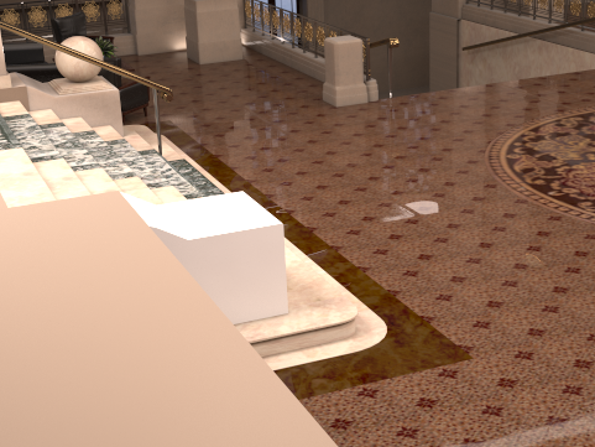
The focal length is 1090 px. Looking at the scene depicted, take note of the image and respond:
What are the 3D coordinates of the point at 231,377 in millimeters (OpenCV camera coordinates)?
(-298, 699, 4934)

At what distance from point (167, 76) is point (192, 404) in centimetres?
1198

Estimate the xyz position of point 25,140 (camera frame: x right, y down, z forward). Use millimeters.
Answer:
(-2402, -727, 9704)

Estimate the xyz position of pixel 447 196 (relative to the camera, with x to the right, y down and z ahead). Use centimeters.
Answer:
(142, -25, 1032)

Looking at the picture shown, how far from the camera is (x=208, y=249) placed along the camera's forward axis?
7204mm

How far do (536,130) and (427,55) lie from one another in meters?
16.1

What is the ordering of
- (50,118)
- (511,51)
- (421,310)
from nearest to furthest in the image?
1. (421,310)
2. (50,118)
3. (511,51)

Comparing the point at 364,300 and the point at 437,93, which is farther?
the point at 437,93

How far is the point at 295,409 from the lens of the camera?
15.2 feet

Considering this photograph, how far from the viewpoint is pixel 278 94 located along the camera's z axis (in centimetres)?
1473

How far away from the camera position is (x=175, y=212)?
25.2 ft

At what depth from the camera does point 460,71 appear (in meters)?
20.1

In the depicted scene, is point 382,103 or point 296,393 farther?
point 382,103

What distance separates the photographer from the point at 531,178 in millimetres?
10731

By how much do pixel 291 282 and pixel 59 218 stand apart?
182 centimetres

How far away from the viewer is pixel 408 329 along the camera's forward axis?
757 cm

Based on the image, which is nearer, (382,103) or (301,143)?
(301,143)

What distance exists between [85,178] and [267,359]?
2621 mm

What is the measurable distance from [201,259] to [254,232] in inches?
15.8

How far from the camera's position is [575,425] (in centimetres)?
625

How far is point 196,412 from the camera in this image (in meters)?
4.63

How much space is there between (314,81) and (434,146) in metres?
3.87

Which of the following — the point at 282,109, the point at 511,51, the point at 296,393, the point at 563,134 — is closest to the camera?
the point at 296,393
